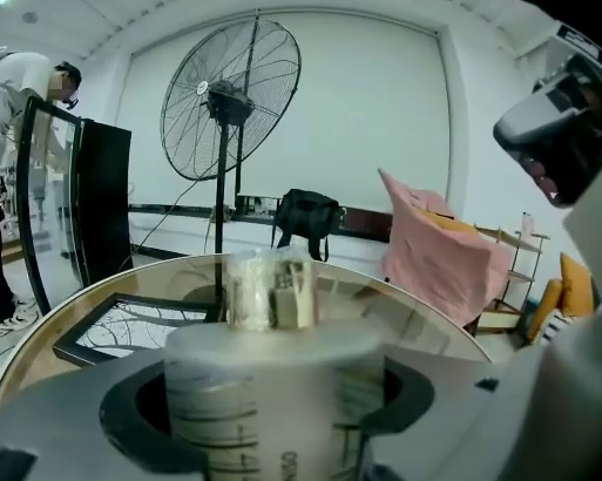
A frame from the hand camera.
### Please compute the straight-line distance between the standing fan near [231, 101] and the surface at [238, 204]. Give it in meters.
0.97 m

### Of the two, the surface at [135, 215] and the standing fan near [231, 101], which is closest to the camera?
The standing fan near [231, 101]

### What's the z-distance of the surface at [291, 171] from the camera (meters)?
1.40 m

